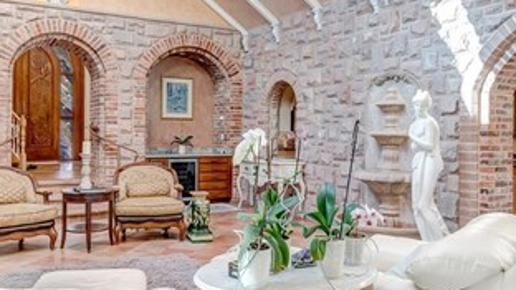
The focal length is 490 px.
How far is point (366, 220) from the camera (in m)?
2.186
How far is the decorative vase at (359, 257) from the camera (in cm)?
208.6
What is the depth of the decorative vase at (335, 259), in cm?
191.8
